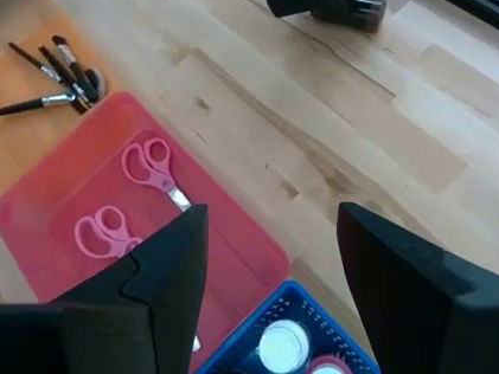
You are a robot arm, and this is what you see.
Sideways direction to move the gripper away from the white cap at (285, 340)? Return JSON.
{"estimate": "left"}
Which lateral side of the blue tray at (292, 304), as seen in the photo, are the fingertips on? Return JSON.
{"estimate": "left"}
